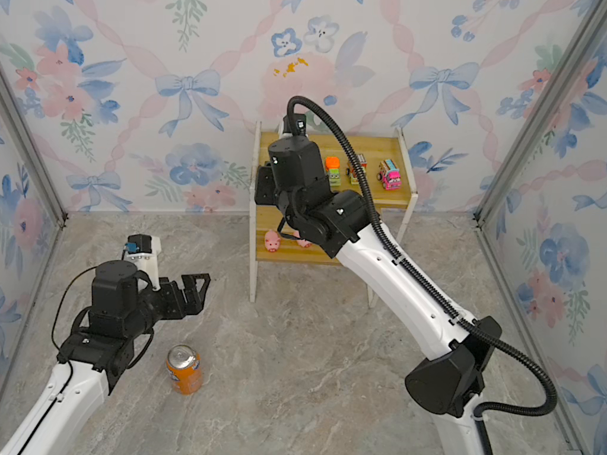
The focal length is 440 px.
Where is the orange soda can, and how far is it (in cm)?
(183, 363), 83.2 cm
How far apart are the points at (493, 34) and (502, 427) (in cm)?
78.4
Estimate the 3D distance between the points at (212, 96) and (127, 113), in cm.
20.5
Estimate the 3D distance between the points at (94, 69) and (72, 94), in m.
0.085
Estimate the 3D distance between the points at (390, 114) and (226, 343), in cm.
65.1
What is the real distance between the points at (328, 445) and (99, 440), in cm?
44.2
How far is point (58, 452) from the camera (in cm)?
47.3
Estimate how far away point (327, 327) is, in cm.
101.7
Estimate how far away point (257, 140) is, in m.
0.865
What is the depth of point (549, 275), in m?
1.007
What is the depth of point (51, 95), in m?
0.990
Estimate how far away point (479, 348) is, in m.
0.568
